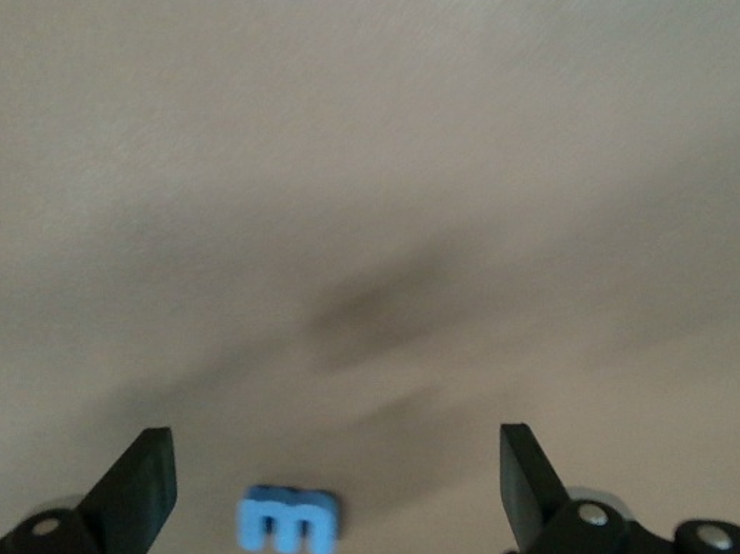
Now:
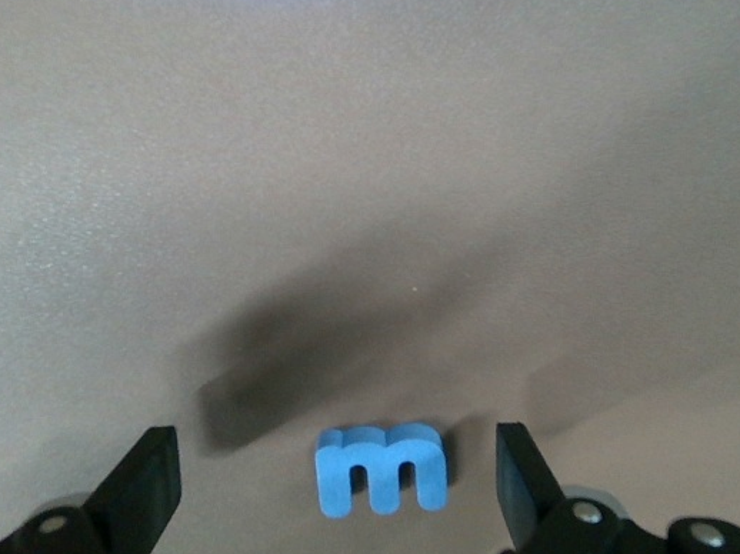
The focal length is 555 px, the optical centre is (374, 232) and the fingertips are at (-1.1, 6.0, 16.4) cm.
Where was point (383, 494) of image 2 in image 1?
[286, 541]
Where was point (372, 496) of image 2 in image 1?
[277, 541]
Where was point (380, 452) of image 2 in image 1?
[287, 509]
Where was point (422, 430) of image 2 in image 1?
[321, 498]
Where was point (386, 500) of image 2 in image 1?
[288, 545]
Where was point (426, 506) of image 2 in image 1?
[317, 553]
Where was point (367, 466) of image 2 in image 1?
[276, 518]
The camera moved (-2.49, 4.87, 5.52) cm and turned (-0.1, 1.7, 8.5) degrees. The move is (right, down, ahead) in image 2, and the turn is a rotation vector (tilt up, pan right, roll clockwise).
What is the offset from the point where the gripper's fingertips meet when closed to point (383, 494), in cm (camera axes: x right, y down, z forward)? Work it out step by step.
Match in image 1: (286, 541)
Lens distortion: small
Without the rotation = (286, 541) rotated by (0.1, -1.7, -8.5) degrees = (316, 552)
Parallax in x = 316 - 383 = -67 px
Pixels from centre = 316 - 374 = -58 px
Depth = (focal length · move right - pixels from centre · move ahead) / parallax = (555 · (-2.49) - (-58) · 5.52) / (-67) = (-1381.95 - (-320.16)) / (-67) = -1061.79 / (-67) = 15.8 cm
Right of the camera = (x - centre x) · depth / focal length = (383 - 374) · 15.8 / 555 = 0.3 cm
Down from the camera = (y - centre y) · depth / focal length = (494 - 232) · 15.8 / 555 = 7.5 cm
Offset = (right, down, depth) - fingertips = (0.3, 7.5, 15.8) - (-1.1, 6.0, 16.4) = (1.4, 1.5, -0.6) cm
Between the fingers? maybe
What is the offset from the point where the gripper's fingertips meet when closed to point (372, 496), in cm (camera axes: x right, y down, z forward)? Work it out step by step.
Match in image 1: (277, 541)
Lens distortion: small
Without the rotation = (277, 541) rotated by (0.1, -1.7, -8.5) degrees = (307, 553)
Parallax in x = 307 - 372 = -65 px
Pixels from centre = 307 - 374 = -67 px
Depth = (focal length · move right - pixels from centre · move ahead) / parallax = (555 · (-2.49) - (-67) · 5.52) / (-65) = (-1381.95 - (-369.84)) / (-65) = -1012.11 / (-65) = 15.6 cm
Right of the camera = (x - centre x) · depth / focal length = (372 - 374) · 15.6 / 555 = -0.1 cm
Down from the camera = (y - centre y) · depth / focal length = (496 - 232) · 15.6 / 555 = 7.4 cm
Offset = (right, down, depth) - fingertips = (-0.1, 7.4, 15.6) - (-1.1, 6.0, 16.4) = (1.0, 1.4, -0.8) cm
Between the fingers? maybe
